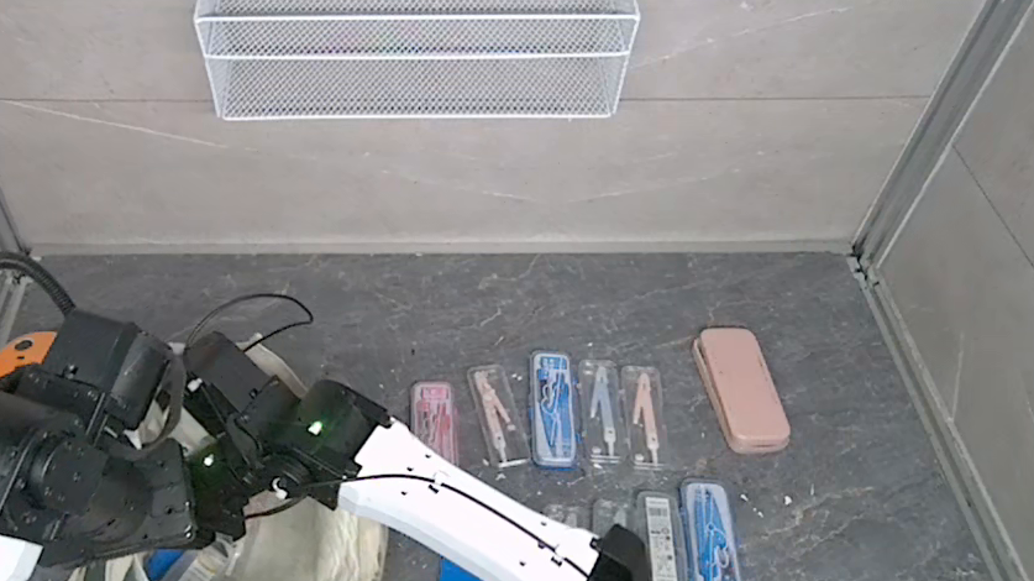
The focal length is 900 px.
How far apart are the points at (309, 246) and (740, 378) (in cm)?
58.8
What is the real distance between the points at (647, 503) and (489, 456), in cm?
17.9
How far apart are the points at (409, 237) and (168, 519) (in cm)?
72.8
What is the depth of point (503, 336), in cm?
114.2
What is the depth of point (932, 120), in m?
1.093
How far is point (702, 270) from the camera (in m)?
1.220
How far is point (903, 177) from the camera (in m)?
1.158
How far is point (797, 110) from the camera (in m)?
1.101
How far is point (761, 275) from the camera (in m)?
1.211
